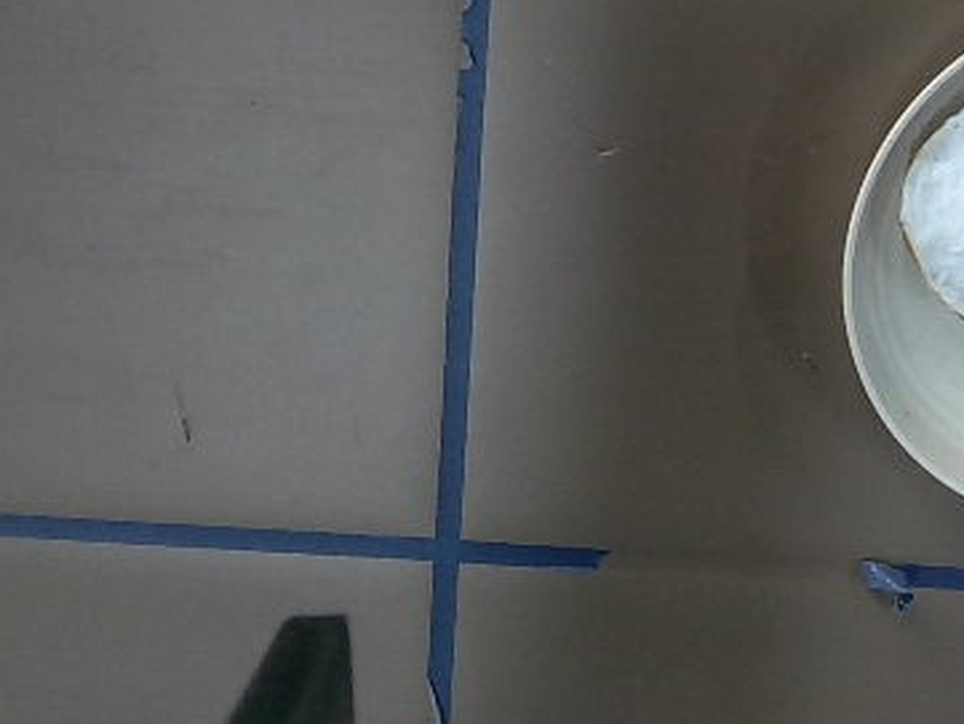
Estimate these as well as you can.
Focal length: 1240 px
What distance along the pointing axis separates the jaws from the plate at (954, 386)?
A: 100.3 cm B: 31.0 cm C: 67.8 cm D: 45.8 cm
B
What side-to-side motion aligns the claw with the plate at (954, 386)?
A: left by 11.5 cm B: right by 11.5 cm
B
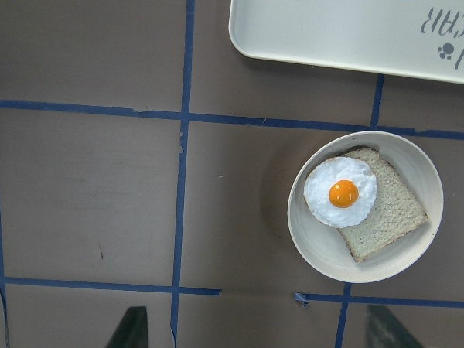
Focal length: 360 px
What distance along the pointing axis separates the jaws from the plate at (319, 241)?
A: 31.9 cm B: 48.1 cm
A
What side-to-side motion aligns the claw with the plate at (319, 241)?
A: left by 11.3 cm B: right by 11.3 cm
B
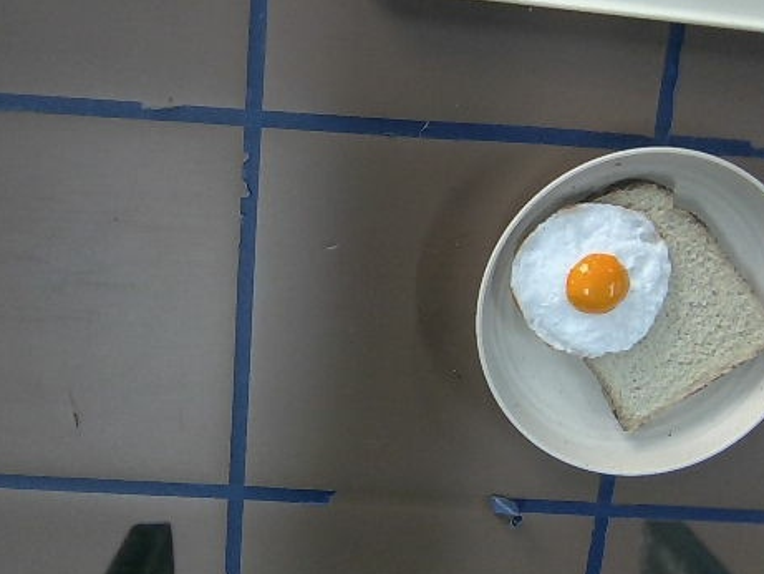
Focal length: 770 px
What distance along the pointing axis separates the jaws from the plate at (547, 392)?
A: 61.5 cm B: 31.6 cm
B
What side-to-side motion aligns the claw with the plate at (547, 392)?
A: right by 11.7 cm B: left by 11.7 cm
A
